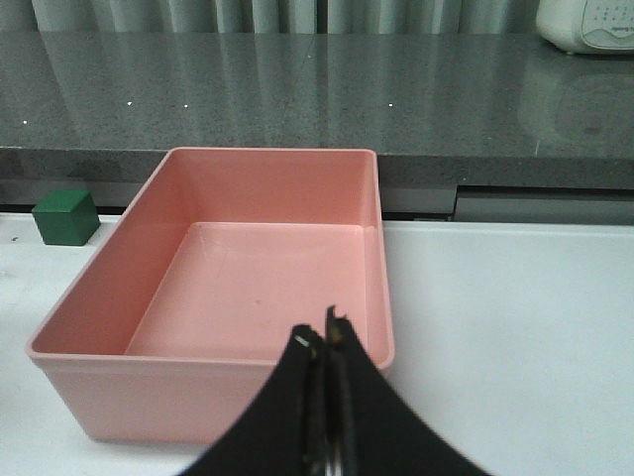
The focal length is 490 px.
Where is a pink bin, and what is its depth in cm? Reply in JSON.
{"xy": [208, 361], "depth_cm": 30.7}
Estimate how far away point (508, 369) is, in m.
0.425
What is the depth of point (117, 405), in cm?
34.2
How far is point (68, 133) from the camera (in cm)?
63.8
